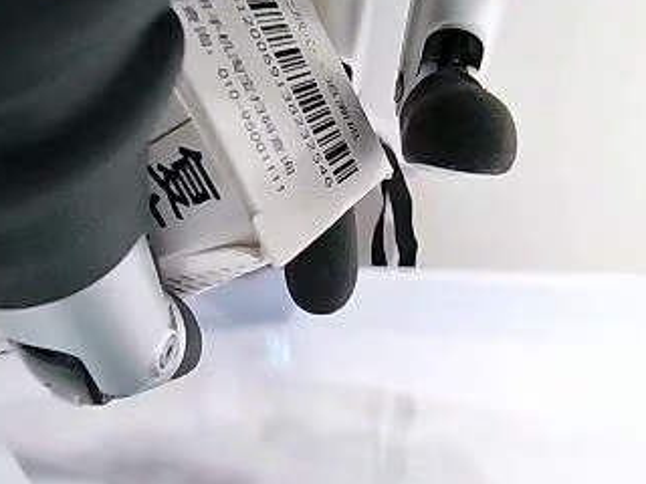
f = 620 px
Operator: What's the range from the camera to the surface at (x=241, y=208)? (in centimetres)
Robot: 8.0 centimetres
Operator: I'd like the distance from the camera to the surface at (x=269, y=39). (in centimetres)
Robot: 8.9 centimetres
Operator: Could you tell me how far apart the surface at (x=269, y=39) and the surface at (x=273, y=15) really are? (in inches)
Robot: 0.2 inches
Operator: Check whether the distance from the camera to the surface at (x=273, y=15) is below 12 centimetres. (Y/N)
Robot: Y
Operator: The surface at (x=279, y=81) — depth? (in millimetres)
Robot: 89 millimetres
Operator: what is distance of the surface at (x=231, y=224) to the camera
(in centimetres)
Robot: 8.0 centimetres
